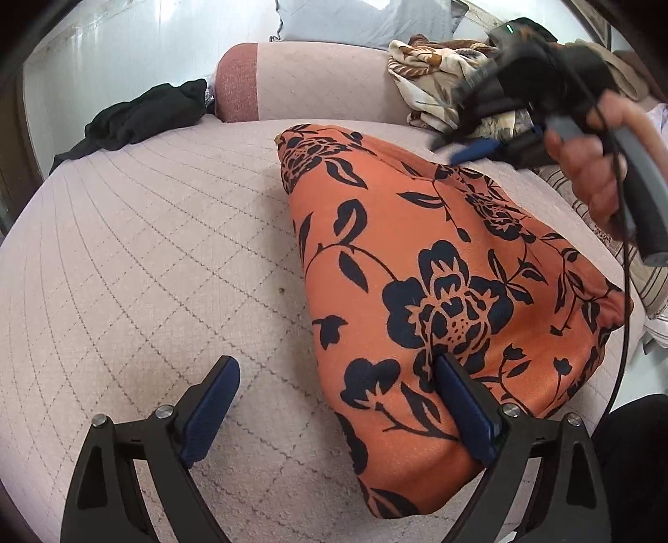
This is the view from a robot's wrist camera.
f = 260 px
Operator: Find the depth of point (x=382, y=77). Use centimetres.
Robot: 46.8
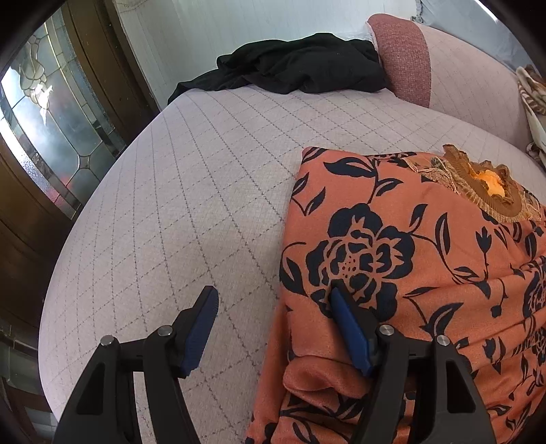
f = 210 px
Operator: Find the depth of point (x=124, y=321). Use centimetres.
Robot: 14.4
